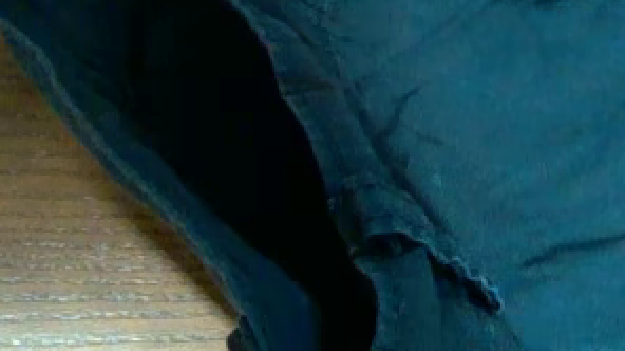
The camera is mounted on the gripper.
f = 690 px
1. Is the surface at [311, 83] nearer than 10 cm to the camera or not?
No.
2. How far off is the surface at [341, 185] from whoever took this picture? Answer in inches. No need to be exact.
Around 7 in.
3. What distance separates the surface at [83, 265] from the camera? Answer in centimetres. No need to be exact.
Around 17 cm.
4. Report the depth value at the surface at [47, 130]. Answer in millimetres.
Around 169 mm.
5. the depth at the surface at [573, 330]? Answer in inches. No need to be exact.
Around 8 in.
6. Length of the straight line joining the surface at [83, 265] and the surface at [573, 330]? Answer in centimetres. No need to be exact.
Around 14 cm.
